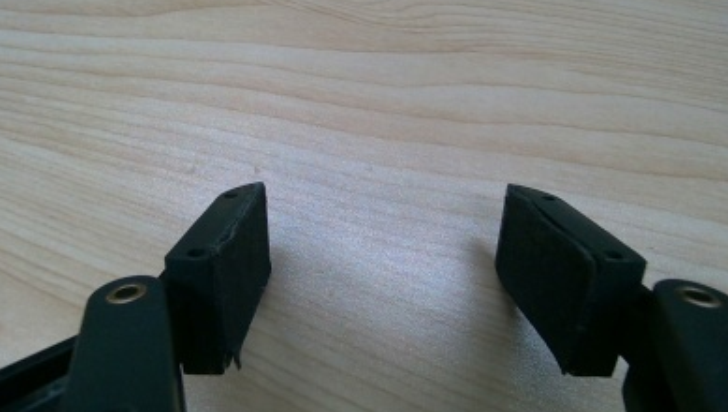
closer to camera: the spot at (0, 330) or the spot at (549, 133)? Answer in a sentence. Of the spot at (0, 330) and the spot at (549, 133), the camera is closer to the spot at (0, 330).
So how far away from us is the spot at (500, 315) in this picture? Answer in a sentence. The camera sees the spot at (500, 315) at a depth of 10.1 centimeters.
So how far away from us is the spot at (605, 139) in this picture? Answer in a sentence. Judging by eye, the spot at (605, 139) is 12.9 centimeters from the camera.
